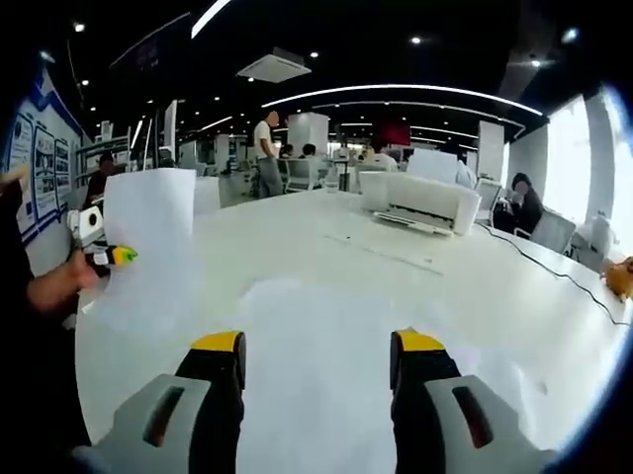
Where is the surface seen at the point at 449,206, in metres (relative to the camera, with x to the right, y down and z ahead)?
(0.422, -0.106, 0.562)

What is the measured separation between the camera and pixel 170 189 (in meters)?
0.251

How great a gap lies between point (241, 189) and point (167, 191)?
16.877 ft

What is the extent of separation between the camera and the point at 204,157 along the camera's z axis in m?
4.668

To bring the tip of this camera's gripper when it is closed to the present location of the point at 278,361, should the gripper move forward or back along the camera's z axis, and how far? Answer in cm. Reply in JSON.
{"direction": "forward", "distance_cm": 5.5}

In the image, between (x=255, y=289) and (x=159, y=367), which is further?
(x=255, y=289)

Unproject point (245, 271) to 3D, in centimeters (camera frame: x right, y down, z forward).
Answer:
(-12.4, 5.4, 34.4)

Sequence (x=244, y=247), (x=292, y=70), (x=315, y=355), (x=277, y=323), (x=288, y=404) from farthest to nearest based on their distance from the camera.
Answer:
1. (x=292, y=70)
2. (x=244, y=247)
3. (x=277, y=323)
4. (x=315, y=355)
5. (x=288, y=404)

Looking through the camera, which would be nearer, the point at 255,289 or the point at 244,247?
the point at 255,289

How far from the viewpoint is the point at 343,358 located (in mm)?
190

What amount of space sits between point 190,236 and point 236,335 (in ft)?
0.774

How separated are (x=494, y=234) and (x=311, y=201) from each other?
2.521 feet

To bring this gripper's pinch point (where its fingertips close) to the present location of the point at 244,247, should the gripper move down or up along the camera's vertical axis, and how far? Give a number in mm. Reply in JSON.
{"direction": "up", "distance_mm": 39}

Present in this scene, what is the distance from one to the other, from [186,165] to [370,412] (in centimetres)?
421.2

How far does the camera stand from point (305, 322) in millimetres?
241

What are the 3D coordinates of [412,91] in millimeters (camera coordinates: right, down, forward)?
(2138, -3325, 3403)

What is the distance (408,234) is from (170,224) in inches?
21.85

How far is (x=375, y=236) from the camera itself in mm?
514

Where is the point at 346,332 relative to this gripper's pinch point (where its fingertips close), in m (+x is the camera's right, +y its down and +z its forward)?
(0.023, 0.054, 0.099)

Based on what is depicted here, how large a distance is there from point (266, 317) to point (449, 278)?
32.5 centimetres

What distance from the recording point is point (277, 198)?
0.882 metres

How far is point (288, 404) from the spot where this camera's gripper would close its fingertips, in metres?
0.096

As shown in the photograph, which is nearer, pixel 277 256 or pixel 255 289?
pixel 255 289

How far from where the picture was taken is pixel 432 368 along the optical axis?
0.201 feet

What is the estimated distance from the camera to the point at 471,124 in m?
4.015

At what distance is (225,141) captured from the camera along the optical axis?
4.637m

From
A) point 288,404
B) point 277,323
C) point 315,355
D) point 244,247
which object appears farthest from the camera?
point 244,247
